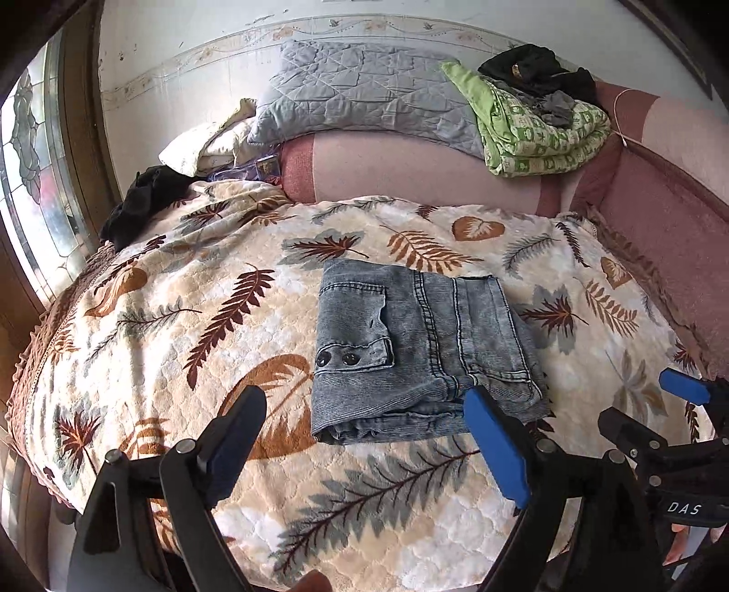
- distance from camera to the leaf-print blanket at (182,318): 13 inches.
- point (437,450) distance from lens: 9 inches.
- point (363,267) vs point (409,178) closest: Point (363,267).
- point (329,87) observed depth: 20 inches.
- the leaf-print blanket at (182,318)–point (437,450) distance: 14 inches.
